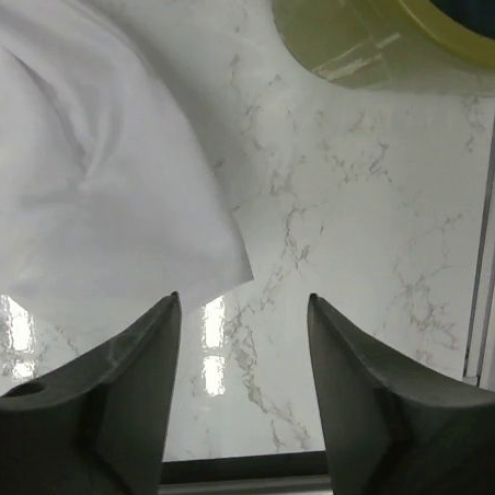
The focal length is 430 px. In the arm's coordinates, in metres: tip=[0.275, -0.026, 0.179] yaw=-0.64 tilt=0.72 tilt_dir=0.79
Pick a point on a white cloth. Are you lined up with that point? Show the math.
White cloth: at (58, 190)
Spot straight below the gripper: (215, 238)
Error right in the image ~ -0.107 m
Error up in the image ~ 0.036 m
Image right, in the arm's axes = (cos(yaw), sin(yaw)) = (cos(-0.64), sin(-0.64)) = (0.802, -0.597)
Image up, in the arm's axes = (-sin(yaw), cos(yaw)) = (0.597, 0.802)
Move = error right * image right + error up * image up = -0.107 * (0.802, -0.597) + 0.036 * (0.597, 0.802) = (-0.064, 0.093) m
New position = tip + move = (0.275, -0.026) + (-0.064, 0.093) = (0.211, 0.067) m
Distance to move = sqrt((-0.064)**2 + 0.093**2) = 0.113 m
Lined up (within 0.02 m)? 0.113 >= 0.02, so no
